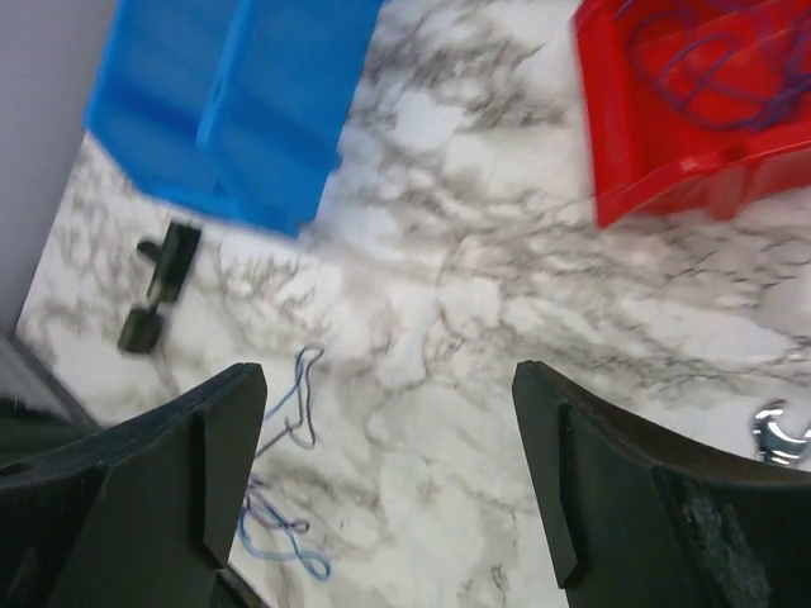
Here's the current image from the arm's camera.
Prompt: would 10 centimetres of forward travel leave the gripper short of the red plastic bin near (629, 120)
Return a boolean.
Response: true

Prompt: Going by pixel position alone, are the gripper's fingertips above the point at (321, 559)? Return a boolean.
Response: true

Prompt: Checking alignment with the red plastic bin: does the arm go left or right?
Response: right

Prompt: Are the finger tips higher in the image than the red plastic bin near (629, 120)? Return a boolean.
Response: false

